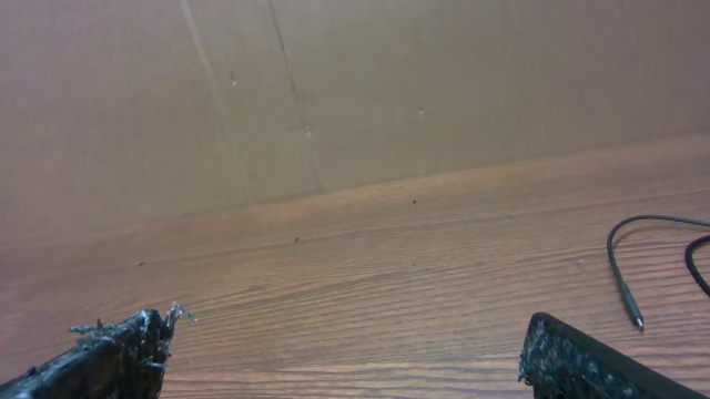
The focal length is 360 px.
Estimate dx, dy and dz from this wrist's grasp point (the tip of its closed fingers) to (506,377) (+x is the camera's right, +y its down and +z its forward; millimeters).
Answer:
(116, 100, 173)

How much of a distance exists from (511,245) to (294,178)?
396 mm

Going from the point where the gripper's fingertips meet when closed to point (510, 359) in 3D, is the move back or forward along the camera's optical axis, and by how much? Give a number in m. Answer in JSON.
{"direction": "forward", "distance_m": 0.185}

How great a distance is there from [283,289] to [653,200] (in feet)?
1.461

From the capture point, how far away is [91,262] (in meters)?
0.632

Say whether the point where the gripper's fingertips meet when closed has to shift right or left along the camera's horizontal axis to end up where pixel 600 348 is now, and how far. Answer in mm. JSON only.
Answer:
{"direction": "right", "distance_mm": 50}

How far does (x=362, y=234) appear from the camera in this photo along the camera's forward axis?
0.500 m

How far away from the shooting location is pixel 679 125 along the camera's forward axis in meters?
0.538

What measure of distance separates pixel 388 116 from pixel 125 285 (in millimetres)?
479

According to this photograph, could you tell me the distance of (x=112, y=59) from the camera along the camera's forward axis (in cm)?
61.1

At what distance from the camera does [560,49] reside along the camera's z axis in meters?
0.517

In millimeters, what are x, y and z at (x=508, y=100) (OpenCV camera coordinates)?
(243, -151, 557)

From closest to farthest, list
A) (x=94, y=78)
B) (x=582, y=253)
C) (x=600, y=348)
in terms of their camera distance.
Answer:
(x=600, y=348)
(x=582, y=253)
(x=94, y=78)

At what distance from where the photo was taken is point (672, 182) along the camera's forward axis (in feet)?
1.428

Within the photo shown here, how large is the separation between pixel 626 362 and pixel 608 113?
60.8 cm

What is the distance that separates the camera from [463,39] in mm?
529

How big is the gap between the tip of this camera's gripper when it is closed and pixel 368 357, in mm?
243

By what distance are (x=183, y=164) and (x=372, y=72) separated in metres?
0.394

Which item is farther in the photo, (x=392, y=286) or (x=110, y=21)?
(x=110, y=21)

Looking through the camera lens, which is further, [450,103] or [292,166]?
[292,166]

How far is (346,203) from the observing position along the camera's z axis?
0.600 metres

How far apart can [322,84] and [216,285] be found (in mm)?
345

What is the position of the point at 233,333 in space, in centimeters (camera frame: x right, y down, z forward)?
(-12.6, 14.5, 38.2)

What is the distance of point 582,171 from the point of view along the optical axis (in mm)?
511

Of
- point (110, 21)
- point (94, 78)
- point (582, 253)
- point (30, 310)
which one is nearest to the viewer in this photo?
point (582, 253)

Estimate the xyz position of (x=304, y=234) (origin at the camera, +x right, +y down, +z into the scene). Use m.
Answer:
(-0.071, 0.055, 0.539)
